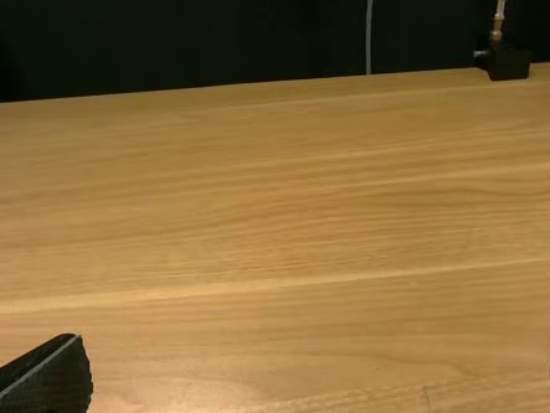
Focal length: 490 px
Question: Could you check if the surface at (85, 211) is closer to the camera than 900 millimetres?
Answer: Yes

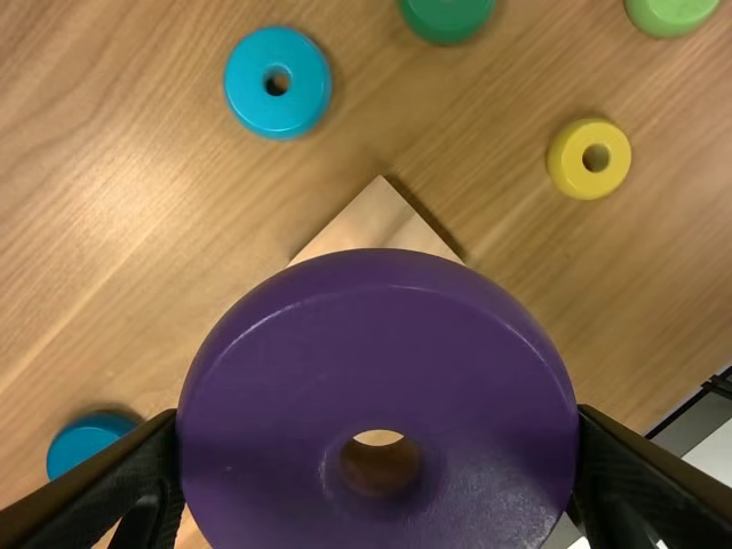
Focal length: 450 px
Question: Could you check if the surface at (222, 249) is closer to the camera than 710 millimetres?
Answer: Yes

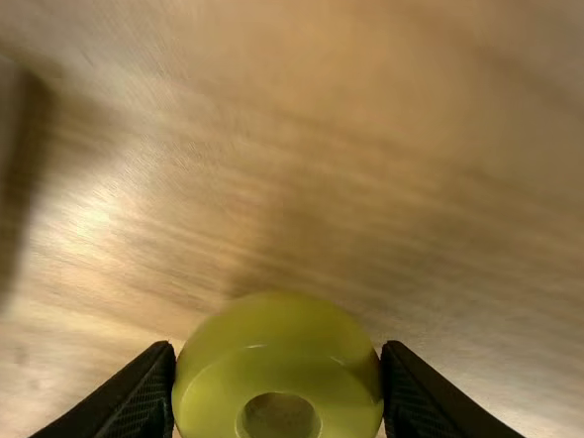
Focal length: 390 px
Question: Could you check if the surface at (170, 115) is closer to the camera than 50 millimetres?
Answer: No

